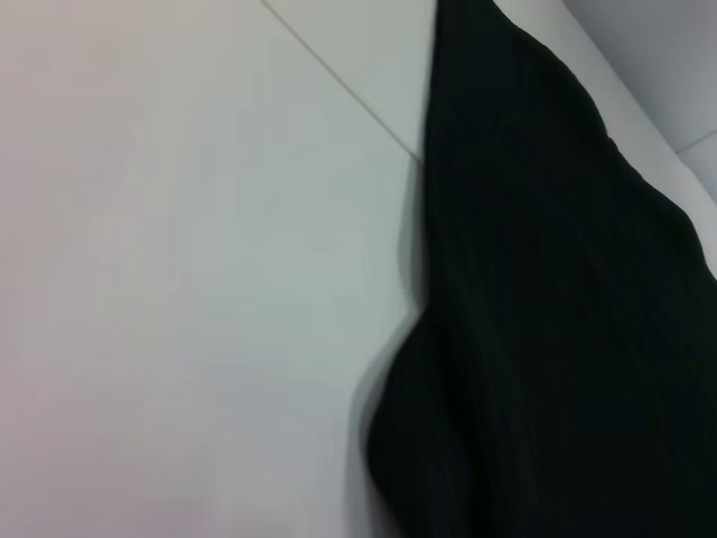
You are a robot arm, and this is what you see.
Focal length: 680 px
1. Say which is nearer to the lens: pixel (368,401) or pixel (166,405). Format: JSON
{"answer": "pixel (166,405)"}
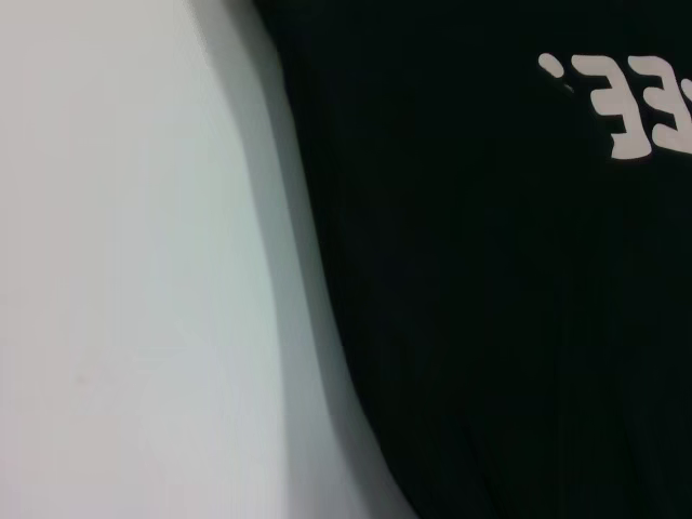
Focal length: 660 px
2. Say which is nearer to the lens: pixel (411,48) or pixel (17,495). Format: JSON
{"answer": "pixel (17,495)"}
